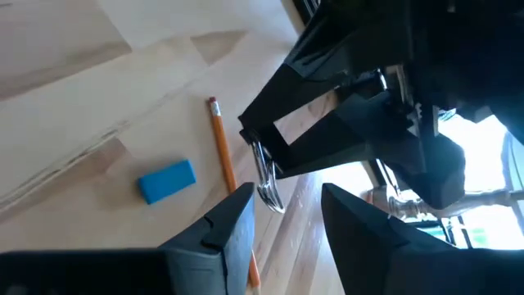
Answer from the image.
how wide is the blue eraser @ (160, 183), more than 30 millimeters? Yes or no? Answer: no
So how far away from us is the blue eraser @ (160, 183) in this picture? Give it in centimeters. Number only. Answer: 18.2
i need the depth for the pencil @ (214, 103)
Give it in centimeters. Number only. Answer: 25.2
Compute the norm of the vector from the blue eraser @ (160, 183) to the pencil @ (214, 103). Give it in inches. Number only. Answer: 3.9
